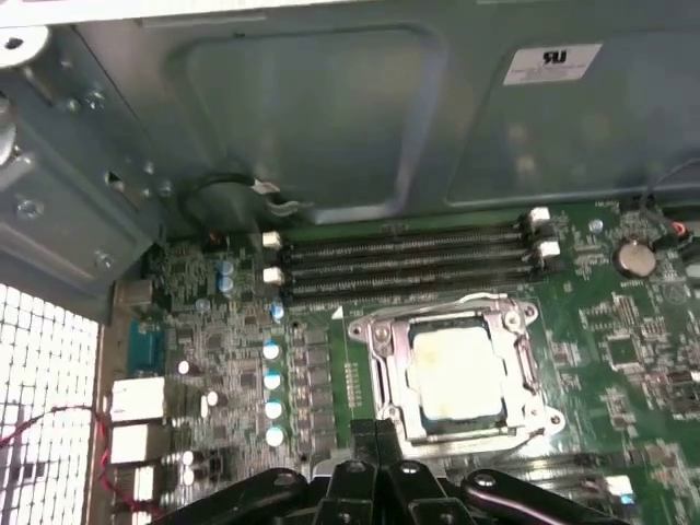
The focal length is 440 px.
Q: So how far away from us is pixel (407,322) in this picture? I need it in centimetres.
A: Its depth is about 22.6 centimetres.
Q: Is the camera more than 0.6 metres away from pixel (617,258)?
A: no
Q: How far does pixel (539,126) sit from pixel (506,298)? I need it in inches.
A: About 3.5 inches.
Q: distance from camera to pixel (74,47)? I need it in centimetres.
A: Somewhere near 12.4 centimetres.
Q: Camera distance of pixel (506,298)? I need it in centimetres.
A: Approximately 23.3 centimetres.
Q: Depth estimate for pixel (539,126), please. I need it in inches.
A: Its depth is about 7.4 inches.
